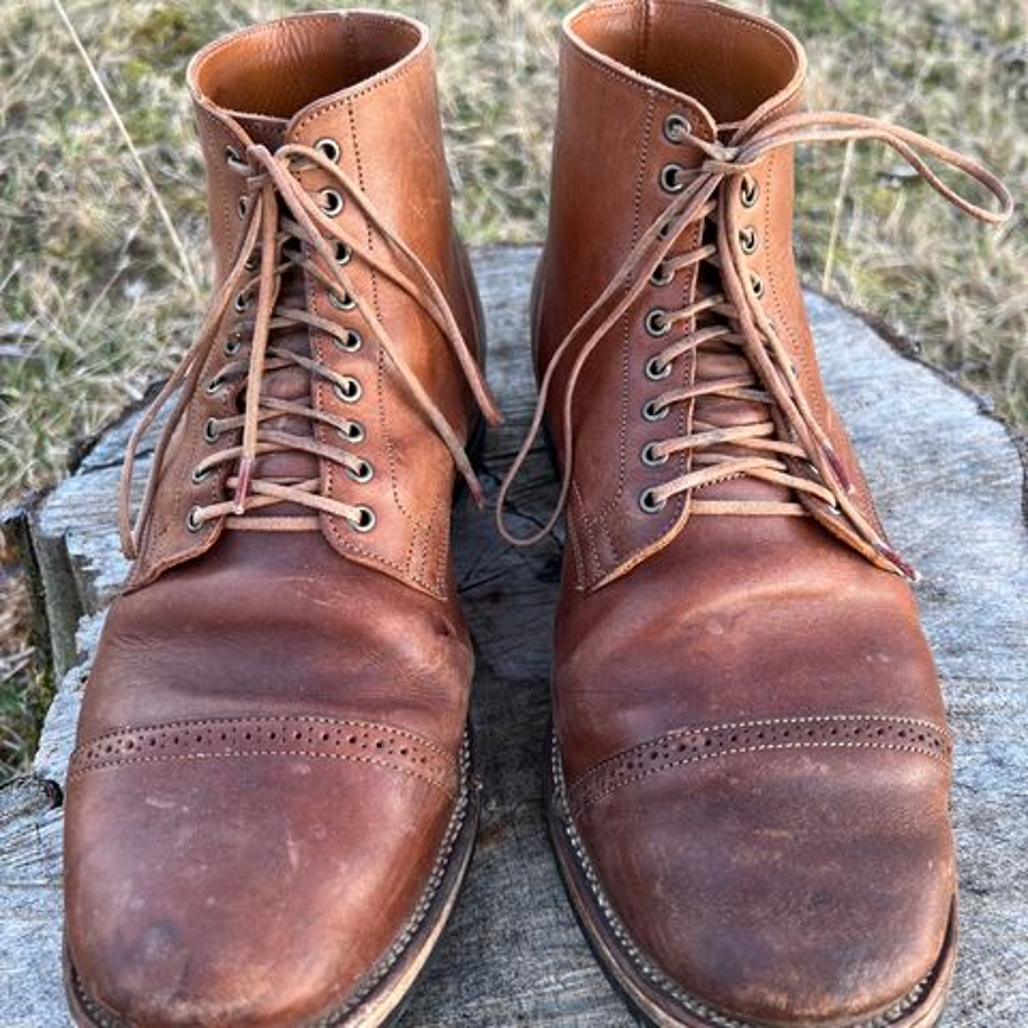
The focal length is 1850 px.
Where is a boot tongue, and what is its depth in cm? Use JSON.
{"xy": [288, 341], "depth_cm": 59.5}
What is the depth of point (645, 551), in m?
0.565
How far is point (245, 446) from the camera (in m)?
0.571
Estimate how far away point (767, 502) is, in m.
0.568
